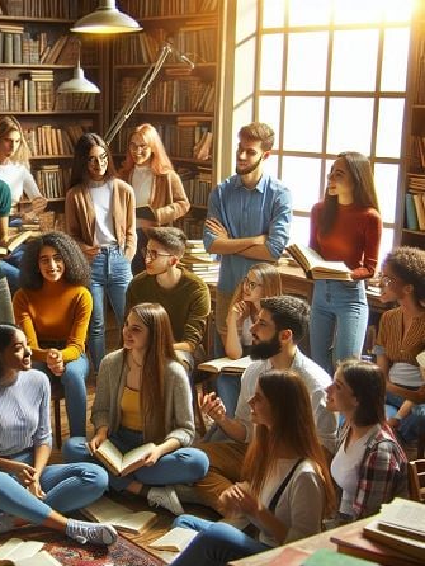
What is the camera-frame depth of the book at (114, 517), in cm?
377.7
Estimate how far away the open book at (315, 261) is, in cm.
428.1
